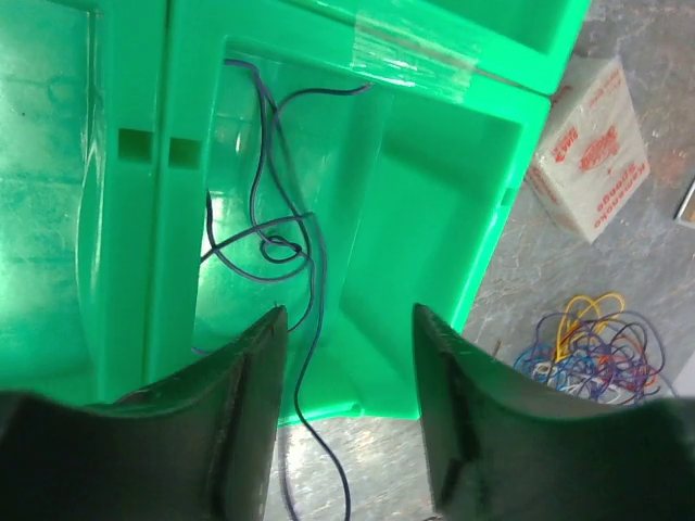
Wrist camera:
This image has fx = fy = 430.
the green plastic bin at (80, 60) sideways correction: 8.6 cm left
tool tip to the small tan box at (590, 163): 19.7 cm
jaw tips to the green plastic bin at (80, 60) forward along the approach axis: 5.7 cm
